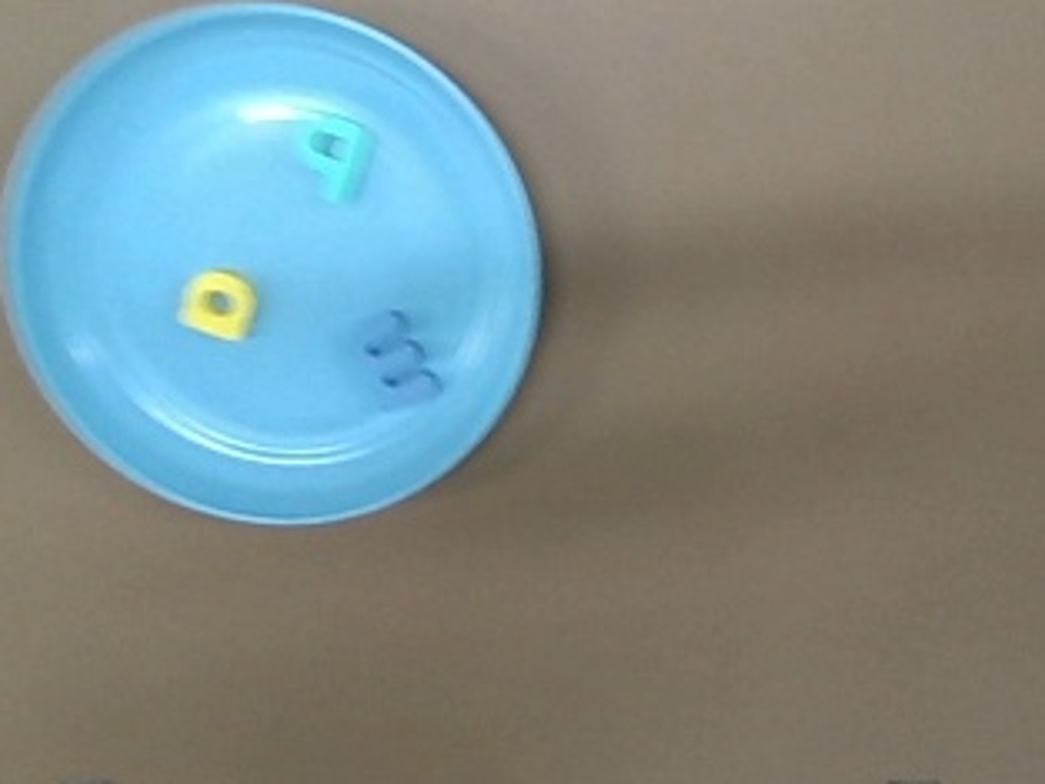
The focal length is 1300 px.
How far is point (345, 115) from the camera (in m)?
0.489
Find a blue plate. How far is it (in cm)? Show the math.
Position in the image: (268, 245)
Opposite edges: (1, 263), (539, 263)
Size in the image = 539 - 1 = 538 px
Actual size ~ 20.1 cm
Depth = focal length * actual size / size in the image = 1300 * 20.1 / 538 = 48.6 cm
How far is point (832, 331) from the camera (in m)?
0.518
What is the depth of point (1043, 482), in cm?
53.5
